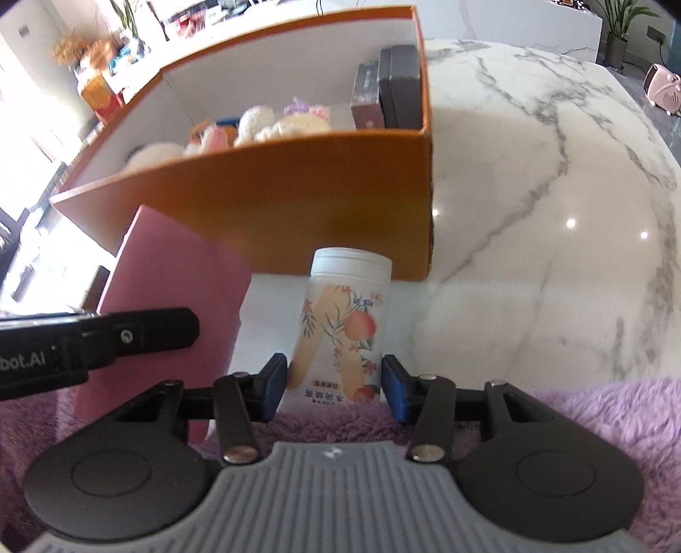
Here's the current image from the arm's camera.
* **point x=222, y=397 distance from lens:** 0.082 meters
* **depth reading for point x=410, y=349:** 0.193 meters
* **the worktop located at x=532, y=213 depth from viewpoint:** 0.215 meters
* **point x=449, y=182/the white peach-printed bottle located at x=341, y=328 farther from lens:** point x=449, y=182
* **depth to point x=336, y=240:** 0.189 meters
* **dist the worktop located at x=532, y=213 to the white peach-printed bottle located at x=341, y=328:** 0.192 meters
